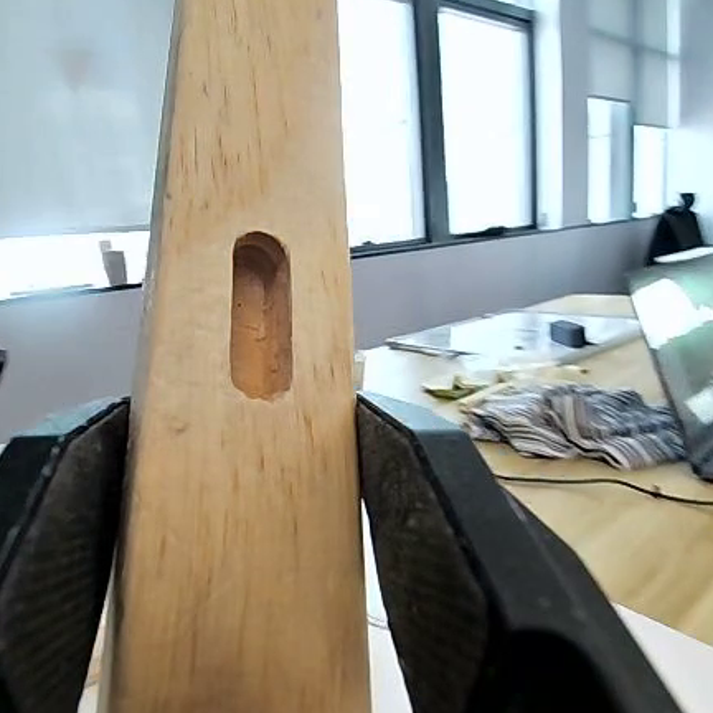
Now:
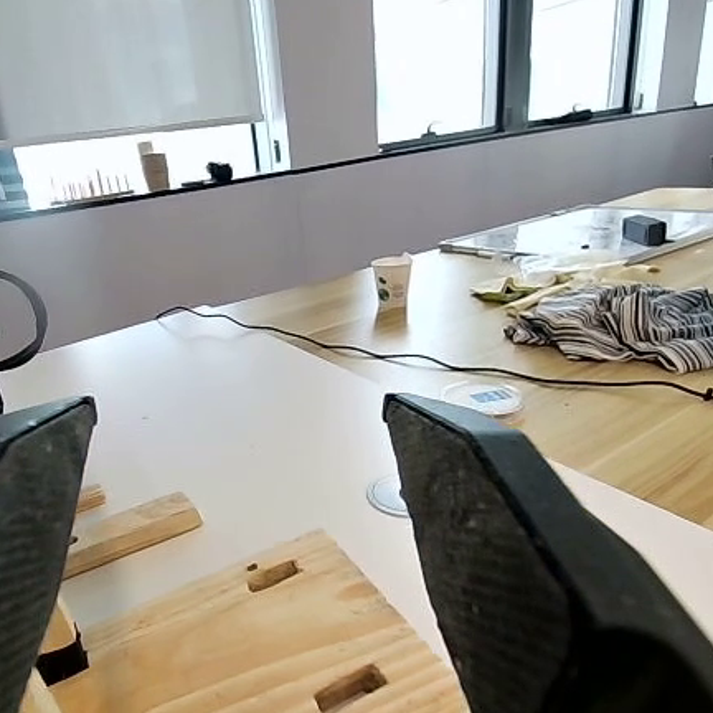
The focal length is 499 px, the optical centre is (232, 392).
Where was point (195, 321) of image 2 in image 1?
hidden
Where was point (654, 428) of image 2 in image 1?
[613, 526]
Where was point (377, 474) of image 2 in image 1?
hidden
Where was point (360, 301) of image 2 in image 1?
hidden
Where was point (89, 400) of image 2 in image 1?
moved
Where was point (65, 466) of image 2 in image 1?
on the gripper
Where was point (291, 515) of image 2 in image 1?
hidden
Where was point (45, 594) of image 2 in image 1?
on the gripper
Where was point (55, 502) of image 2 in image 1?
on the gripper
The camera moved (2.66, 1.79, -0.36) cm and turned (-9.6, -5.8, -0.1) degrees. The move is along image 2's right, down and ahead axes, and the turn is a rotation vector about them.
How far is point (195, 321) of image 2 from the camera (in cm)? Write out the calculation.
Same point in image 1: hidden, so can't triangulate
Depth ≈ 101.4 cm
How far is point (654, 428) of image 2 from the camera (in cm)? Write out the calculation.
Same point in image 1: (613, 526)
Lens distortion: small
With the camera's turn undone = (613, 526) rotated by (9.6, 5.8, 0.1) degrees = (685, 448)
Parallax in x = 685 - 654 = 31 px
Pixels from centre = 685 - 232 = 453 px
Depth = (focal length · move right - pixels from centre · move ahead) / parallax = (499 · 2.66 - 453 · (-0.36)) / 31 = (1327.34 - (-163.08)) / 31 = 1490.42 / 31 = 48.1 cm
